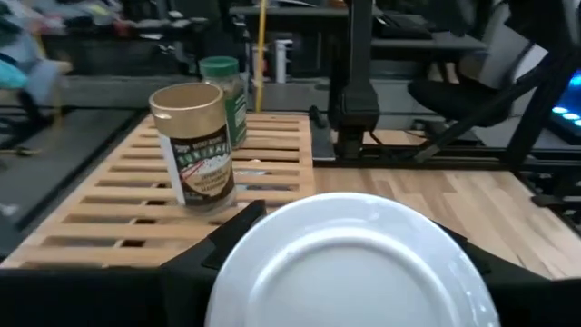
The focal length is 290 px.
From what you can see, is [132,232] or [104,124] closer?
[132,232]

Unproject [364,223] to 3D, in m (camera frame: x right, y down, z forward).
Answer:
(0.015, 0.012, 0.063)

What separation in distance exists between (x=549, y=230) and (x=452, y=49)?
2.025 ft

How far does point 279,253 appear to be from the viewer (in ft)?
0.204

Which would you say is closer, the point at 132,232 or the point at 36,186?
the point at 132,232

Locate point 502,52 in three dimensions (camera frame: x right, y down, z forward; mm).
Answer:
(1137, -619, 1577)

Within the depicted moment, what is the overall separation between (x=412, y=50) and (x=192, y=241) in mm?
889

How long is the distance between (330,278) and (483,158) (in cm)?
73.0

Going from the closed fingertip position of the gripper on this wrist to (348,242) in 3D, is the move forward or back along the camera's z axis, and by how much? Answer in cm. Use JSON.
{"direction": "back", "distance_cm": 4.8}

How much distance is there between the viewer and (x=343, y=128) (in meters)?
0.610

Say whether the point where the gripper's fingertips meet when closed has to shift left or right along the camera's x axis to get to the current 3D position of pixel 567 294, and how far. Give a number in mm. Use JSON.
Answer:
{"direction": "right", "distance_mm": 25}

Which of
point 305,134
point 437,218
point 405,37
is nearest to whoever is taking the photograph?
point 305,134

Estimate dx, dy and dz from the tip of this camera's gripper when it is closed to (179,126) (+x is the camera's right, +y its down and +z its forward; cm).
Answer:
(-9.7, -4.9, 11.4)

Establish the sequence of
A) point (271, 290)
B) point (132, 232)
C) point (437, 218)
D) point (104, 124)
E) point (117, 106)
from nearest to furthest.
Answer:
point (271, 290) → point (132, 232) → point (437, 218) → point (104, 124) → point (117, 106)

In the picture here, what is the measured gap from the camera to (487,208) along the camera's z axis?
1.779 feet

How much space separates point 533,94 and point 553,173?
20.8cm

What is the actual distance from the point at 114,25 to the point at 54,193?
3.229 ft

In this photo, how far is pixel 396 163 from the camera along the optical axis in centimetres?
63.6

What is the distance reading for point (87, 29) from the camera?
159.8cm

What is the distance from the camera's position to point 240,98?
355 mm

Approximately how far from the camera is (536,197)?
0.557 meters

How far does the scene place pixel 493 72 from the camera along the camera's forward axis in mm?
1606

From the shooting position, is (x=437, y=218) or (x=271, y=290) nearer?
(x=271, y=290)

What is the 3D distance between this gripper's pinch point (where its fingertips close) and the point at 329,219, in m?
0.047

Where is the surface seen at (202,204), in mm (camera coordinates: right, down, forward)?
(-83, 35, 268)

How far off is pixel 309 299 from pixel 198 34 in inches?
72.06

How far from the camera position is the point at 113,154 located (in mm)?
364
